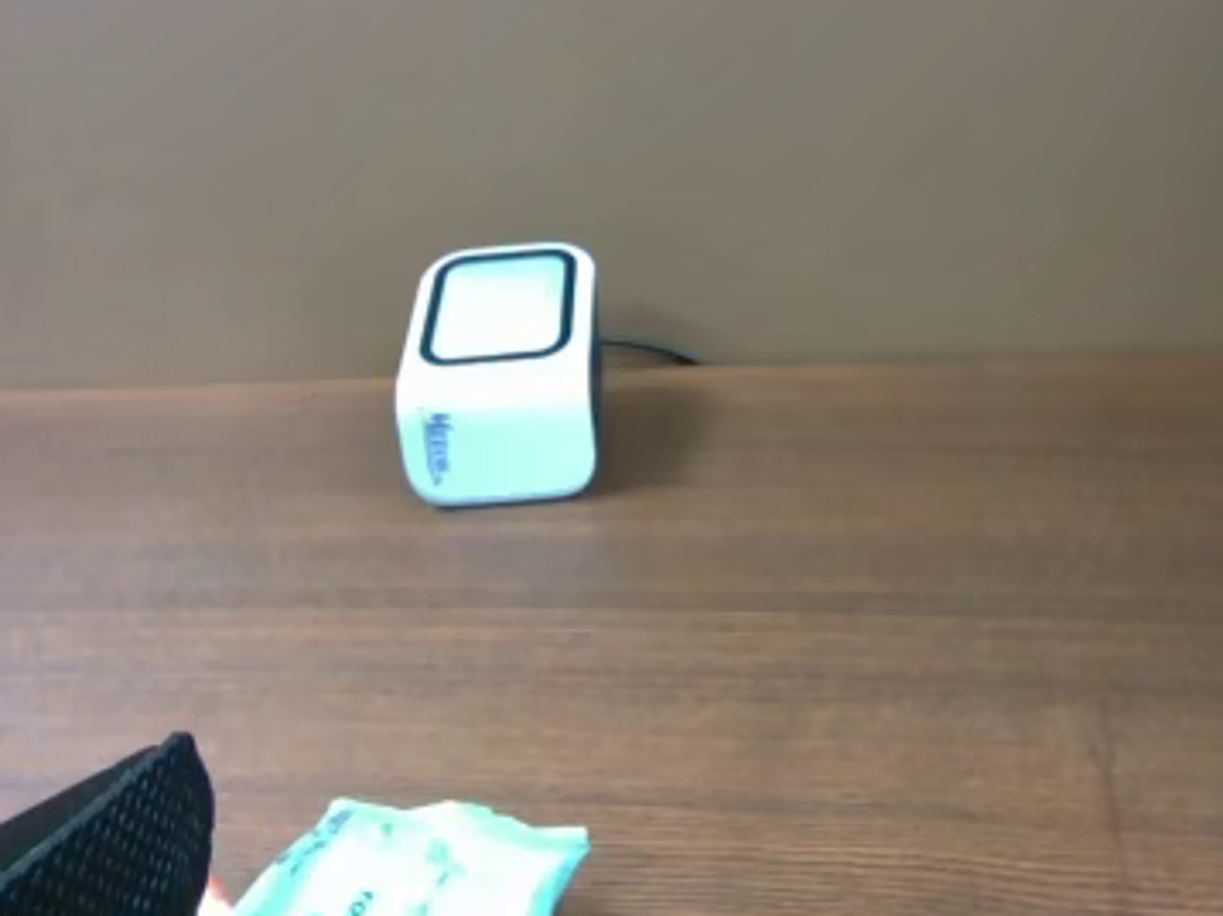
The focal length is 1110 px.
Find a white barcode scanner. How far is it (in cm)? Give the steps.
Position in the image: (500, 370)
Edges: (397, 374), (599, 374)
Apparent size = 599 - 397 = 202 px
True size ≈ 9.4 cm
Distance from the camera = focal length · true size / apparent size = 1110 · 9.4 / 202 = 51.7 cm
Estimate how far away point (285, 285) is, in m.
0.65
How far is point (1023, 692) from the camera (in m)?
0.38
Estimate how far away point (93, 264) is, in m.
0.66
